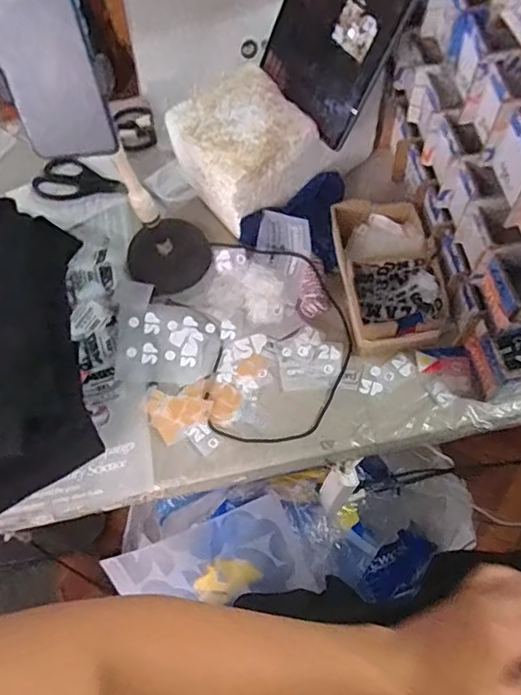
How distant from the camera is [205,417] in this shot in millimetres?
664

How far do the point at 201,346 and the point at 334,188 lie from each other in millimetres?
275

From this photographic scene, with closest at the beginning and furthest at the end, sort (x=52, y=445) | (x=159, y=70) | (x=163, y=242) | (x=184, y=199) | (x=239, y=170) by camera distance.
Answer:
(x=52, y=445)
(x=239, y=170)
(x=163, y=242)
(x=184, y=199)
(x=159, y=70)

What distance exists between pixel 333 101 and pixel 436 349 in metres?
0.318

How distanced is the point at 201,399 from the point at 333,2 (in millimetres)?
469

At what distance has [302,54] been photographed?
71.6cm

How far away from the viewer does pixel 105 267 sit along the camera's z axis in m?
0.788

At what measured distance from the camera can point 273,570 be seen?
81.2 centimetres

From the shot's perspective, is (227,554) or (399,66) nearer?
(399,66)

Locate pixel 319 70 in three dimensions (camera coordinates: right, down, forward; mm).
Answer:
(75, -318, 702)

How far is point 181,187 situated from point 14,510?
1.591ft

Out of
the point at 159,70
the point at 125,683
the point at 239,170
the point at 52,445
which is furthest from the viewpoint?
the point at 159,70

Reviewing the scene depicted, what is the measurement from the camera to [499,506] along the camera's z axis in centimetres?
129.9

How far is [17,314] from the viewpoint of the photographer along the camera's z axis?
0.602 meters

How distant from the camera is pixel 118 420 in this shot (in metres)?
0.679

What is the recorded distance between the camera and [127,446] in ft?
2.132

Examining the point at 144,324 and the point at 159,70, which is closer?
the point at 144,324

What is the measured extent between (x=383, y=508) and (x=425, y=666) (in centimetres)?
55.7

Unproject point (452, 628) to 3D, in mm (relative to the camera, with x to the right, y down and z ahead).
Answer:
(129, 190, 328)

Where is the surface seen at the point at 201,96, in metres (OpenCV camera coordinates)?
(-0.065, -0.291, 0.727)

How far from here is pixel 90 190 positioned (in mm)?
847

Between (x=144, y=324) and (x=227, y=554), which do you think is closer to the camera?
(x=144, y=324)

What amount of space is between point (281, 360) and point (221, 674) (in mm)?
416
